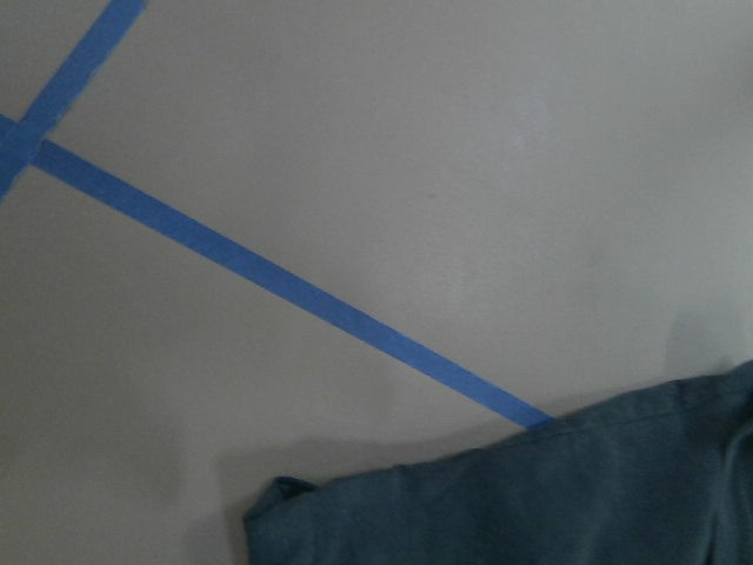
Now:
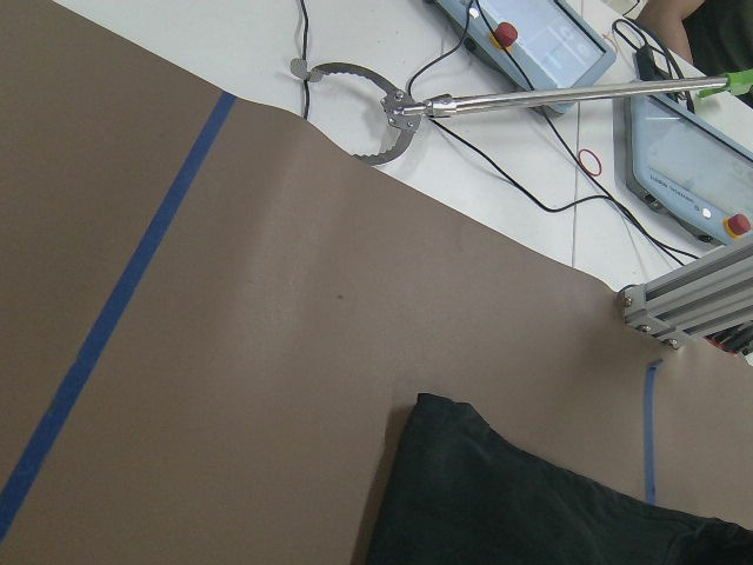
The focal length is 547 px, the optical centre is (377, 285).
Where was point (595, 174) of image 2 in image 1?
out of view
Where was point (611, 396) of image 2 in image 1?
out of view
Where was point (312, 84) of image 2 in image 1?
out of view
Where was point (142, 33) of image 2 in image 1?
out of view
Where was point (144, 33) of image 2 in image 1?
out of view
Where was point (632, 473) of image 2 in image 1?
out of view
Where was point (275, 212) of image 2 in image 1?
out of view
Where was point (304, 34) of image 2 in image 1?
out of view
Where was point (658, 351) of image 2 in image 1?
out of view
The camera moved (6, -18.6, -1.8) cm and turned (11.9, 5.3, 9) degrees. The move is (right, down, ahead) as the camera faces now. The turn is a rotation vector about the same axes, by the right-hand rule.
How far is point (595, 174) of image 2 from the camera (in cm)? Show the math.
In image 1: out of view, so can't triangulate
Estimated depth: about 73.7 cm
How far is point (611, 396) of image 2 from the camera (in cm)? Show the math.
In image 1: out of view, so can't triangulate
Estimated depth: about 43.8 cm
